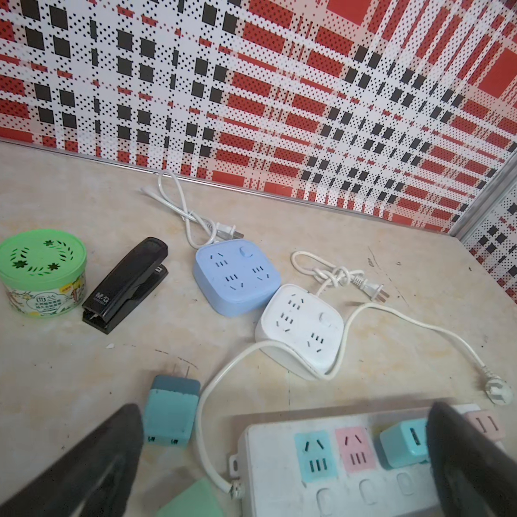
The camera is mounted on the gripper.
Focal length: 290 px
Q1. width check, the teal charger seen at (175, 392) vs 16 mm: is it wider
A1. yes

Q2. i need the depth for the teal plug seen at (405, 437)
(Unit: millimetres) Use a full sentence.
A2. The z-distance from the camera to the teal plug seen at (405, 437) is 246 mm.

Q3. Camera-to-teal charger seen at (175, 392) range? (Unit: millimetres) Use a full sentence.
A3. Relative to the camera, the teal charger seen at (175, 392) sits at a depth of 252 mm.

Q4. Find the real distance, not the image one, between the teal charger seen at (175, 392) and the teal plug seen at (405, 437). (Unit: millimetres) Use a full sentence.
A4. Between the teal charger seen at (175, 392) and the teal plug seen at (405, 437), the distance is 199 mm.

